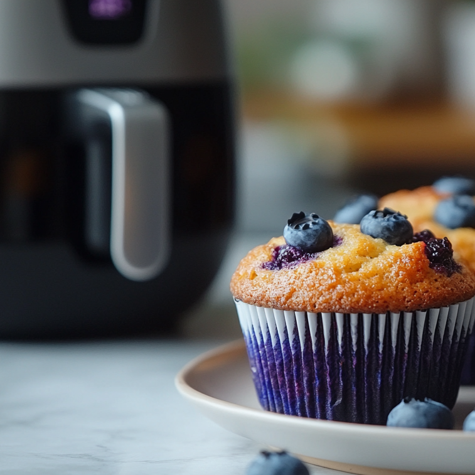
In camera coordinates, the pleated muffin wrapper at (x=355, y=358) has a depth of 44 cm.
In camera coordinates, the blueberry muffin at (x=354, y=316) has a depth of 44 cm.
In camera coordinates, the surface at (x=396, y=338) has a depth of 44 cm.
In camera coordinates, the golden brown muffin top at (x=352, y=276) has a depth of 44 cm.
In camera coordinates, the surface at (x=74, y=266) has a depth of 53 cm.
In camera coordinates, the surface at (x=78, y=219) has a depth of 53 cm.
